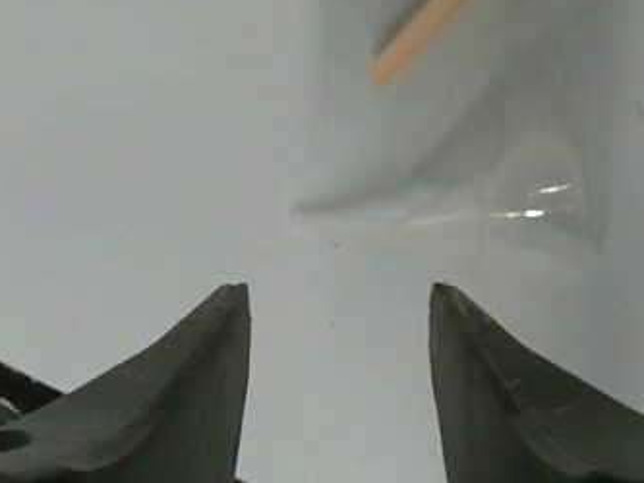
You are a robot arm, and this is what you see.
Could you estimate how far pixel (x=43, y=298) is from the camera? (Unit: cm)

36.9

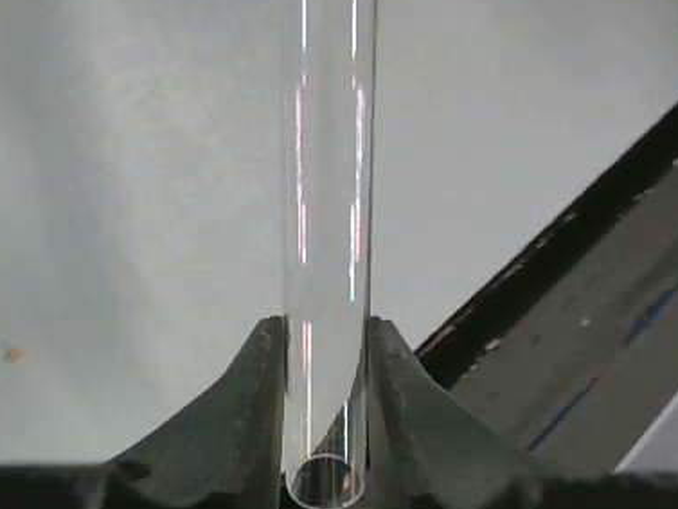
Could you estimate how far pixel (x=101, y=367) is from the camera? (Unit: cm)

19.4

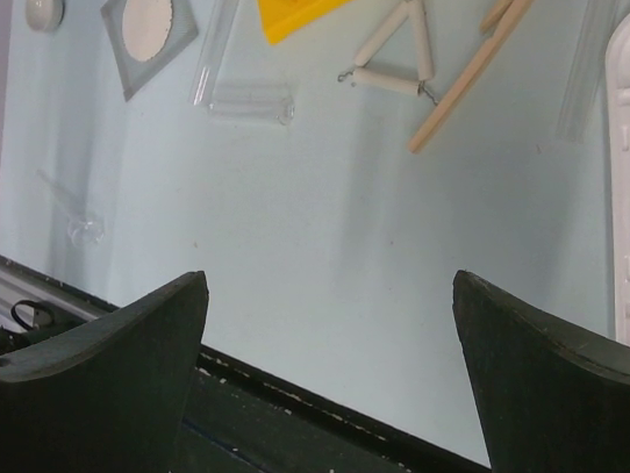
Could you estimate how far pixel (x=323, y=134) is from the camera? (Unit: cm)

36.1

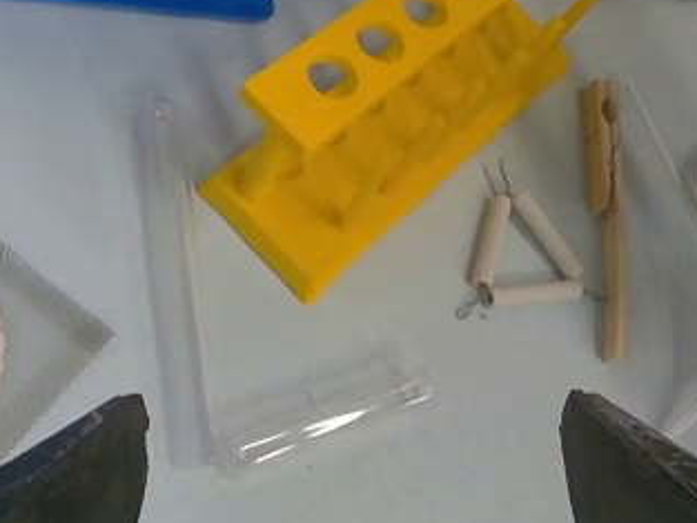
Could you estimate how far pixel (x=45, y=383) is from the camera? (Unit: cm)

36.6

